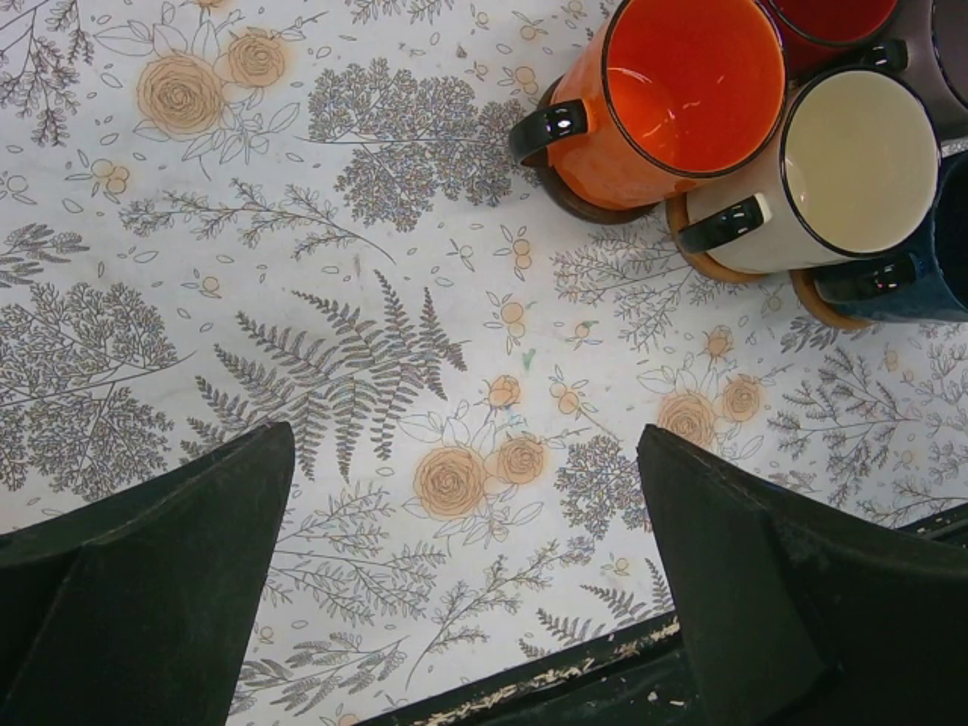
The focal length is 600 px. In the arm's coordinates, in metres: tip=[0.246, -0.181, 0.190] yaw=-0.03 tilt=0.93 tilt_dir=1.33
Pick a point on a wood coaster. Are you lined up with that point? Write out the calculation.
Wood coaster: at (676, 212)
Going straight down, the gripper lands at: (383, 410)
Error right in the image ≈ 0.170 m
Error up in the image ≈ 0.115 m
Image right, in the arm's axes = (cos(yaw), sin(yaw)) = (cos(-0.03), sin(-0.03)) = (1.000, -0.030)
Image up, in the arm's axes = (-sin(yaw), cos(yaw)) = (0.030, 1.000)
Move = error right × image right + error up × image up = 0.170 × (1.000, -0.030) + 0.115 × (0.030, 1.000) = (0.173, 0.110) m
Goal = tip + move = (0.246, -0.181) + (0.173, 0.110) = (0.419, -0.071) m
Distance to move = √(0.173² + 0.110²) = 0.205 m
Lined up (within 0.02 m)? 0.205 ≥ 0.02, so no
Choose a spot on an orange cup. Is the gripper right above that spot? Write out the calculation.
Orange cup: at (670, 102)
Going straight down, the gripper lands at: (383, 410)
Error right in the image ≈ 0.152 m
Error up in the image ≈ 0.170 m
Image right, in the arm's axes = (cos(yaw), sin(yaw)) = (cos(-0.03), sin(-0.03)) = (1.000, -0.030)
Image up, in the arm's axes = (-sin(yaw), cos(yaw)) = (0.030, 1.000)
Move = error right × image right + error up × image up = 0.152 × (1.000, -0.030) + 0.170 × (0.030, 1.000) = (0.157, 0.165) m
Goal = tip + move = (0.246, -0.181) + (0.157, 0.165) = (0.403, -0.016) m
Distance to move = √(0.157² + 0.165²) = 0.228 m
Lined up (within 0.02 m)? 0.228 ≥ 0.02, so no
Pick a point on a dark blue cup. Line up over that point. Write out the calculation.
Dark blue cup: at (915, 283)
Going straight down, the gripper lands at: (383, 410)
Error right in the image ≈ 0.257 m
Error up in the image ≈ 0.066 m
Image right, in the arm's axes = (cos(yaw), sin(yaw)) = (cos(-0.03), sin(-0.03)) = (1.000, -0.030)
Image up, in the arm's axes = (-sin(yaw), cos(yaw)) = (0.030, 1.000)
Move = error right × image right + error up × image up = 0.257 × (1.000, -0.030) + 0.066 × (0.030, 1.000) = (0.259, 0.058) m
Goal = tip + move = (0.246, -0.181) + (0.259, 0.058) = (0.505, -0.123) m
Distance to move = √(0.259² + 0.058²) = 0.265 m
Lined up before the move (within 0.02 m)? 0.265 ≥ 0.02, so no
